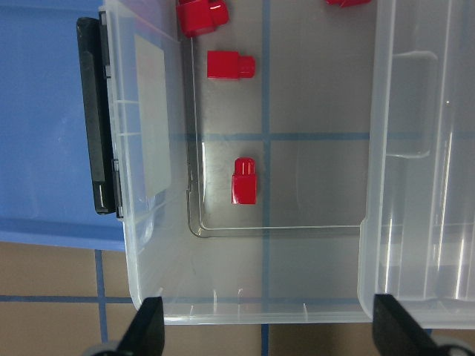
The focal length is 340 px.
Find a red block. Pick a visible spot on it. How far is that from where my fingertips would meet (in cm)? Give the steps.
Where the fingertips would meet: at (266, 302), depth ≈ 16.0 cm
Red block: at (245, 178), depth ≈ 43.0 cm
Forward = object depth - fingertip depth = 43.0 - 16.0 = 27.0 cm
Right of the fingertips ≈ -0.5 cm
Down from the fingertips ≈ -5.9 cm
Total distance = √(forward² + right² + down²) = √(27.0² + (-0.5)² + (-5.9)²) = 27.6 cm
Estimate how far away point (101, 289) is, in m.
0.506
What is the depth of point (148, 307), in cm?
13.4
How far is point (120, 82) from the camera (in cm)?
28.7
